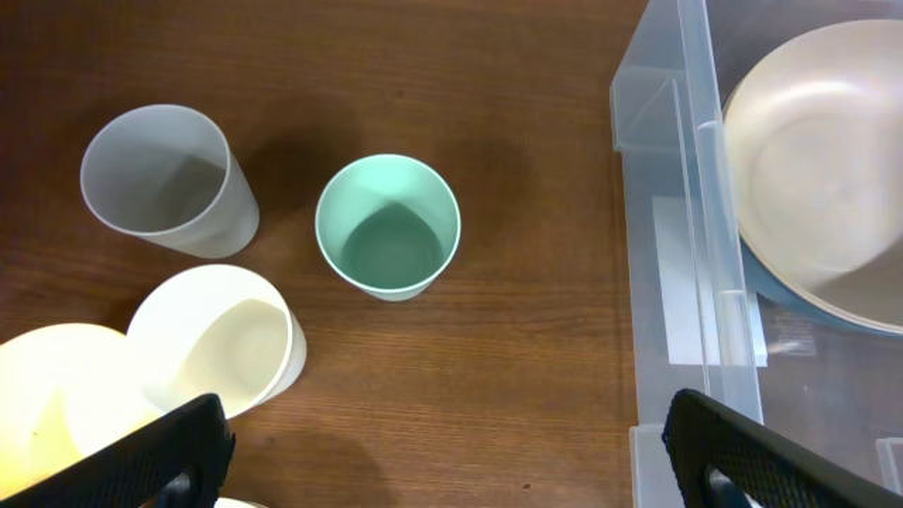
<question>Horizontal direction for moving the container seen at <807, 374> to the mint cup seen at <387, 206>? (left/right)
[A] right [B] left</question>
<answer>B</answer>
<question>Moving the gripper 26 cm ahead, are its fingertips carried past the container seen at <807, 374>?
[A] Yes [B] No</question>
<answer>A</answer>
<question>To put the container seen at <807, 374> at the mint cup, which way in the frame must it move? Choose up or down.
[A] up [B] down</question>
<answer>A</answer>
